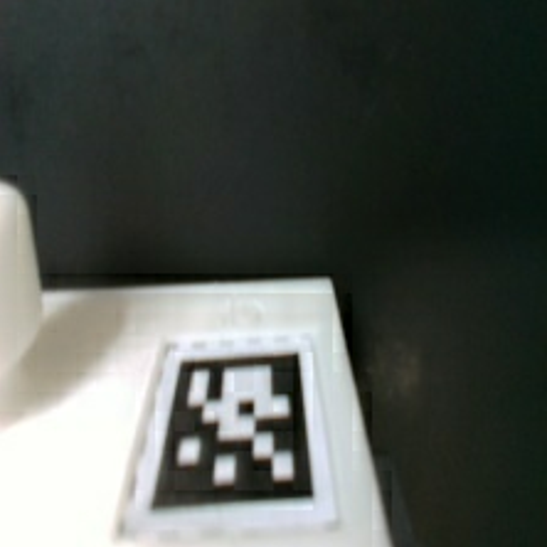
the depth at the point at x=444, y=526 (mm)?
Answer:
That's 98 mm.
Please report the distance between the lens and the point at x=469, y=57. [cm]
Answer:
7.4 cm or so.
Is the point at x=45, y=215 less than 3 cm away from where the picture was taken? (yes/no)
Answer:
No
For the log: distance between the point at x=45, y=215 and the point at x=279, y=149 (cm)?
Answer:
Estimated: 4.8 cm.
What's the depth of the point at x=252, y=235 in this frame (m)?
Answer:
Estimated at 0.081 m.
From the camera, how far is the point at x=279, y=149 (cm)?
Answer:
Estimated at 7.7 cm.
